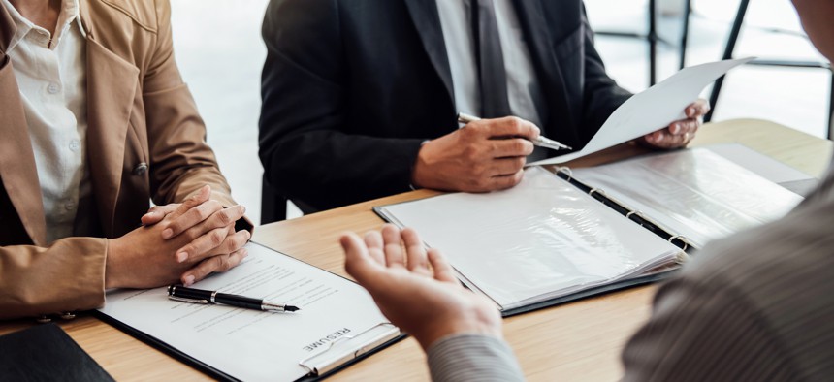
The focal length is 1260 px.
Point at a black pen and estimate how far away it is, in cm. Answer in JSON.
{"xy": [223, 299], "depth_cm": 124.4}
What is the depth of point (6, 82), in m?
1.348
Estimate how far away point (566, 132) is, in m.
1.774
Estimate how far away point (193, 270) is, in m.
1.291
